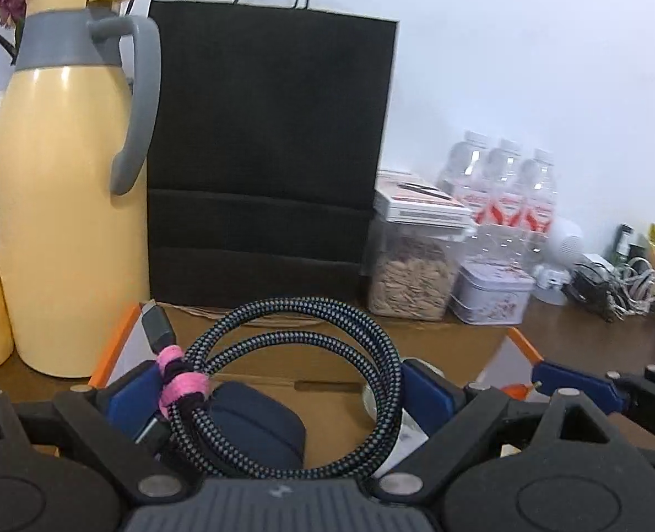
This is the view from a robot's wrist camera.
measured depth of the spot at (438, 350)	41.8 centimeters
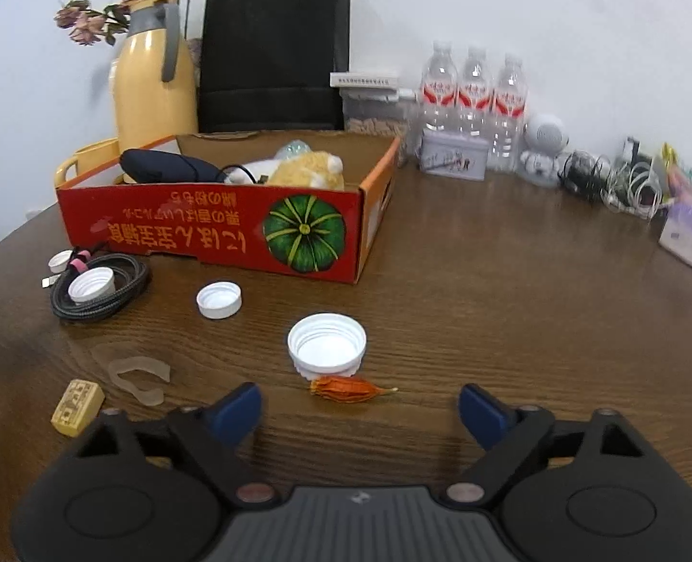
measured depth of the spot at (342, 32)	49.1 centimeters
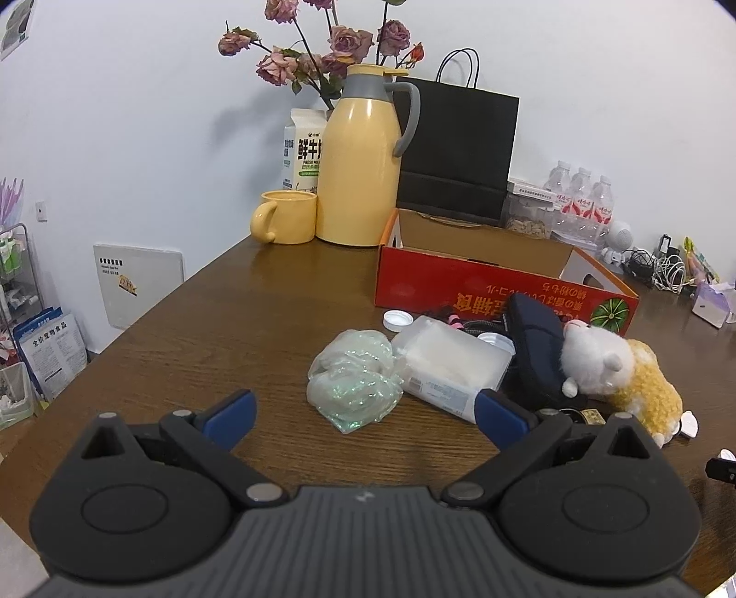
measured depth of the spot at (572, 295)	33.6 centimeters
